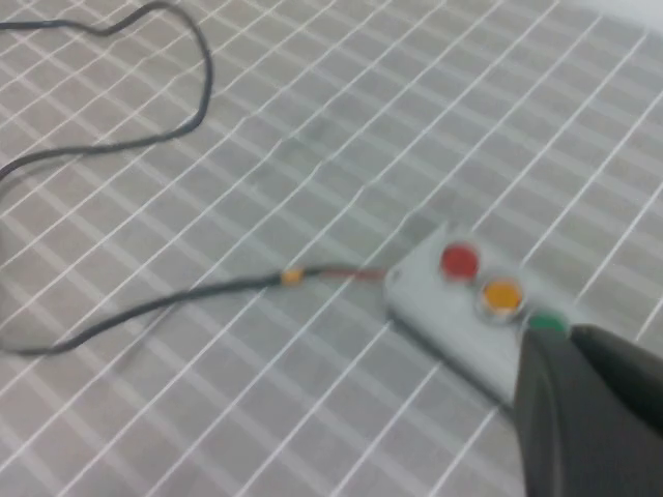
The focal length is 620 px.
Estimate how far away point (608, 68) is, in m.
0.58
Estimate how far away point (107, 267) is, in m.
0.52
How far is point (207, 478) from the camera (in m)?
0.42
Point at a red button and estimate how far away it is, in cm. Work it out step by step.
Pixel: (459, 261)
Opposite edges: (440, 261), (478, 261)
Apparent span = 478 - 440 = 38 px
Physical span: about 2.4 cm
Distance = focal length * physical span / apparent span = 620 * 2.4 / 38 = 39.2 cm
